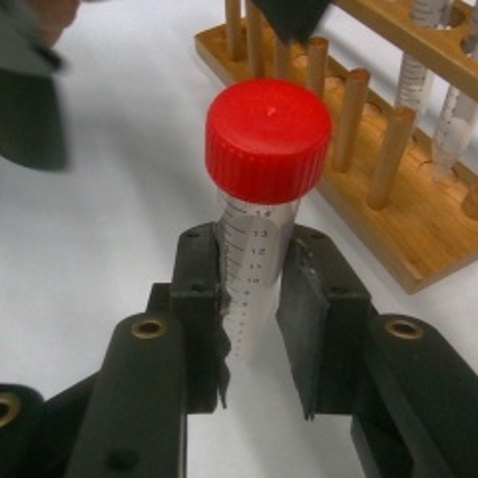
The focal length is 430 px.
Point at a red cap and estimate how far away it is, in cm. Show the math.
Position in the image: (269, 124)
Edge pixels: (260, 201), (274, 80)
Size in the image = sqrt((274 - 260)**2 + (201 - 80)**2) = 122 px
Physical size ~ 1.8 cm
Distance = focal length * physical size / size in the image = 430 * 1.8 / 122 = 6.3 cm
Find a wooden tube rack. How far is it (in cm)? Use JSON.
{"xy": [443, 222], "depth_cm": 20.8}
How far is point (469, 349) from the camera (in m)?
0.19
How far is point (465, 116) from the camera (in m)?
0.19
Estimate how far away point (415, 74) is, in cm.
20.2
